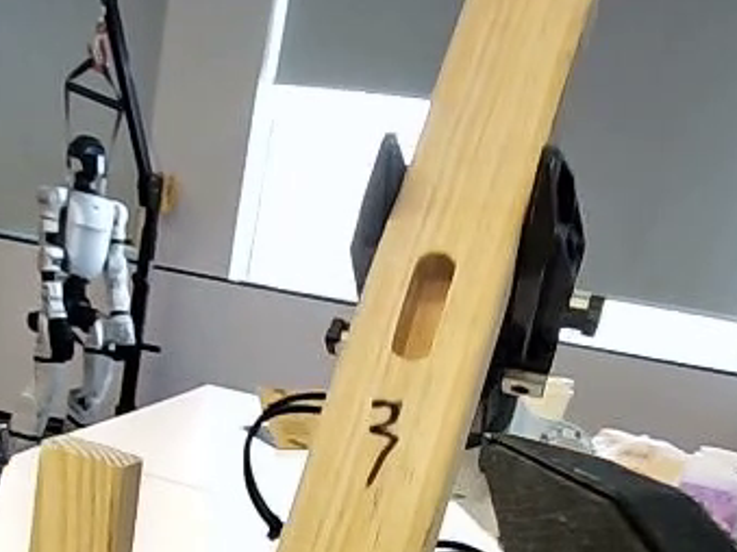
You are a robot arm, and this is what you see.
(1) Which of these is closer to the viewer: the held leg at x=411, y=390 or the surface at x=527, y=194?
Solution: the held leg at x=411, y=390
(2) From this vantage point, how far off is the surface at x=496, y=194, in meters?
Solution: 0.194 meters
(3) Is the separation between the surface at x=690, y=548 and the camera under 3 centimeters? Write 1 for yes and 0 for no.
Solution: 0
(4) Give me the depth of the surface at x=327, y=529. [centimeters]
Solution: 15.6 centimeters
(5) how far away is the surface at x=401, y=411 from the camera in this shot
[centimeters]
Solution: 16.7 centimeters
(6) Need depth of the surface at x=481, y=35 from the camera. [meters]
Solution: 0.220 meters
